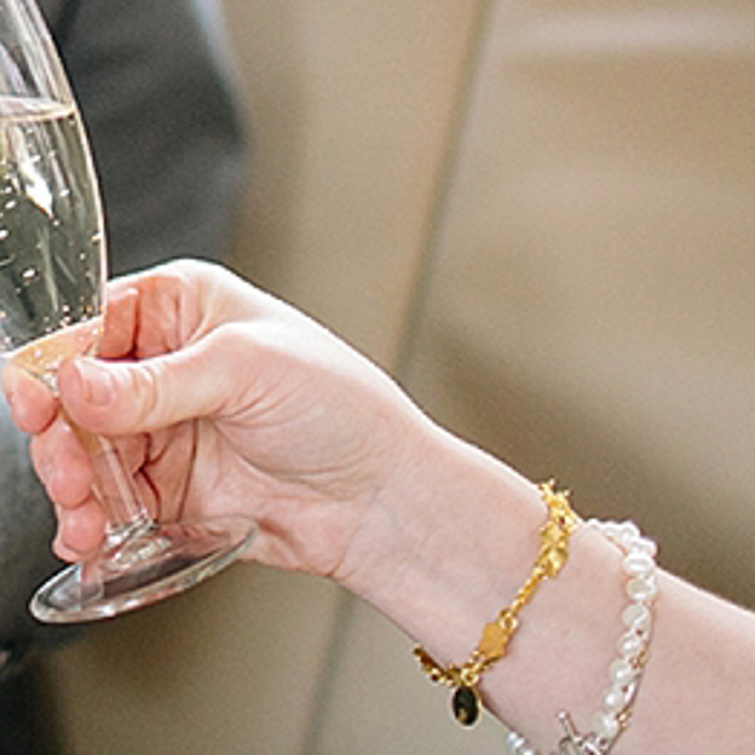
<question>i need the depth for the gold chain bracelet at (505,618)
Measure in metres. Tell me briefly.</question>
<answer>It's 0.785 metres away.</answer>
